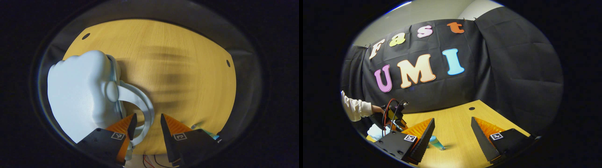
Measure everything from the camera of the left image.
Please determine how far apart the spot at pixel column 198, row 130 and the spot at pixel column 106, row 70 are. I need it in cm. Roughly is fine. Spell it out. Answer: sixteen centimetres
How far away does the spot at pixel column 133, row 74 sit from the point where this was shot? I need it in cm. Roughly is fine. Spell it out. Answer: twenty centimetres
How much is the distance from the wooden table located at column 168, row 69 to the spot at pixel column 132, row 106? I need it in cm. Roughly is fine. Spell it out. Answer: sixteen centimetres
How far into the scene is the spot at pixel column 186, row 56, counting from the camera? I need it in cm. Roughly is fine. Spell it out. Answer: twenty-two centimetres
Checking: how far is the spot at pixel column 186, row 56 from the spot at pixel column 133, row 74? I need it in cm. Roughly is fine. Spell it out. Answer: nineteen centimetres
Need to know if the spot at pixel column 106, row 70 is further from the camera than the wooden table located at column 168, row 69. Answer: no
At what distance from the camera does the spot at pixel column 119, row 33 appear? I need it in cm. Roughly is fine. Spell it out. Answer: twenty centimetres
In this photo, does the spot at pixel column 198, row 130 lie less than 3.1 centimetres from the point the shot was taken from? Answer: no
